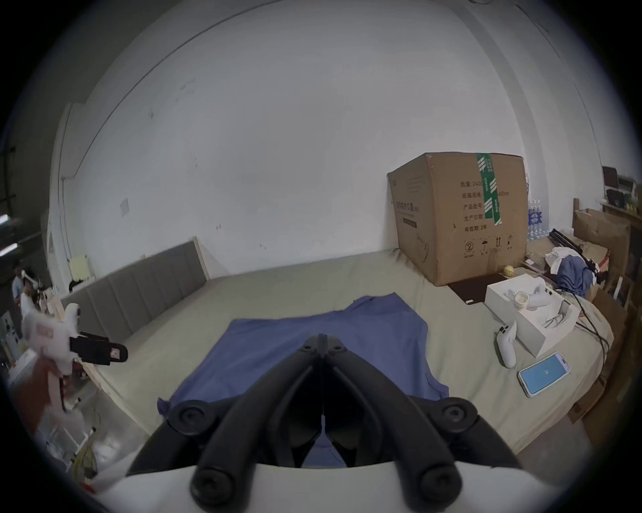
Query: Can you tell me which is farther away, the surface at (228, 333) or the surface at (195, 266)?
Result: the surface at (195, 266)
Query: delta depth the surface at (326, 156) vs the surface at (207, 394)? Report lengths in inches.
Result: 30.8 inches
Query: Along the viewing direction, how far away is the surface at (475, 177)? Report lengths in inches.
Result: 19.8 inches
Query: How much distance lies between the surface at (195, 266) and the surface at (207, 394), point to point? Report lengths in inches.
Result: 48.4 inches
Query: Report the depth value at the surface at (195, 291). Report lengths in inches.
Result: 48.8 inches
Query: Depth of the surface at (321, 159) from the viewer? Report lengths in inches.
Result: 44.2 inches
Query: What is the true 3D distance from the surface at (326, 156) to the surface at (228, 333)? Report lengths in inches.
Result: 44.1 inches
